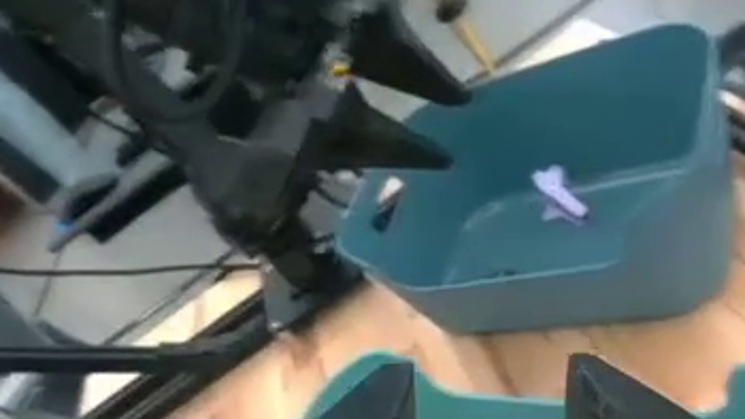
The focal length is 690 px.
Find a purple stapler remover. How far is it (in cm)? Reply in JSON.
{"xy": [567, 207], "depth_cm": 56.0}
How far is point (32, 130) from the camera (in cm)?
486.6
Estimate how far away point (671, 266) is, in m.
0.421
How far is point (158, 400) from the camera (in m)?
0.715
